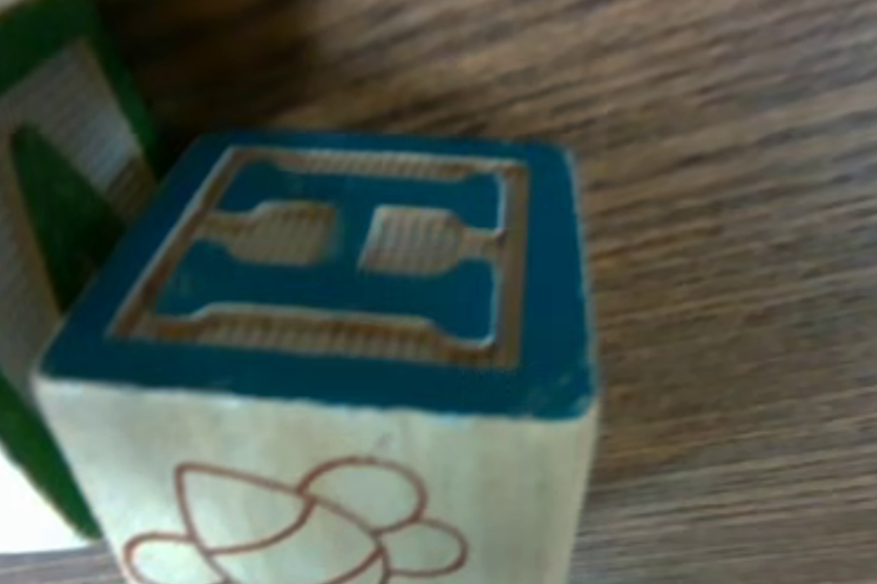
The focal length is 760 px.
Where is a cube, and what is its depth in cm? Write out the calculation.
Location: (320, 385)
Edges: (37, 393), (595, 421)
Span in pixels = sqrt((595 - 37)^2 + (421 - 393)^2) = 559 px
True span ≈ 2.9 cm
Distance = focal length * true span / span in pixels = 760 * 2.9 / 559 = 3.9 cm
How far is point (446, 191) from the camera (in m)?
0.054
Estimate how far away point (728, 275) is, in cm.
6.6
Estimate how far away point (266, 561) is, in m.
0.049
